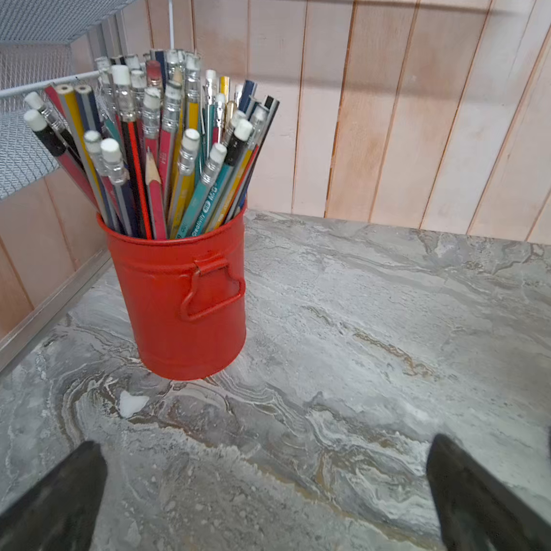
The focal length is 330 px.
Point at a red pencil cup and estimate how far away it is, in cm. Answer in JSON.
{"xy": [182, 278], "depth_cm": 18.9}
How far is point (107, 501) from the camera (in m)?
0.177
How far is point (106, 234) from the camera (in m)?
0.184
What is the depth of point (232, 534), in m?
0.169
